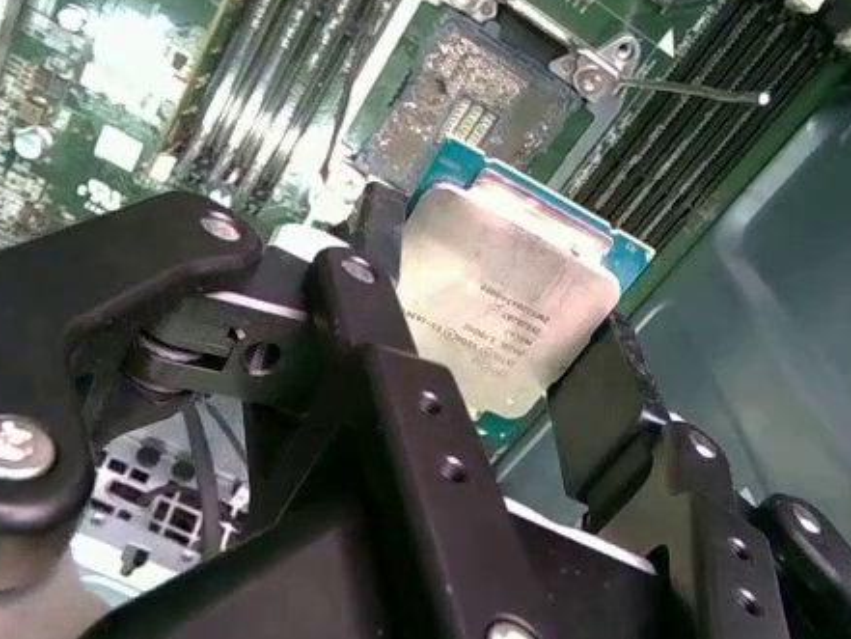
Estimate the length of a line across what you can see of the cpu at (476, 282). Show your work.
True size ≈ 4.3 cm
Edges: (402, 237), (583, 346)
Size in pixels = √((583 - 402)² + (346 - 237)²) = 211 px
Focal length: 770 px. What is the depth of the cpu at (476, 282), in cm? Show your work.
Distance = focal length · true size / size in pixels = 770 · 4.3 / 211 = 15.7 cm
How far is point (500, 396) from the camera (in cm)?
16.0
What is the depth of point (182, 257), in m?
0.098
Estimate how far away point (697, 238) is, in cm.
26.8
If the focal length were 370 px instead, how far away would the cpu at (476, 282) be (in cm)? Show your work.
Distance = focal length · true size / size in pixels = 370 · 4.3 / 211 = 7.5 cm
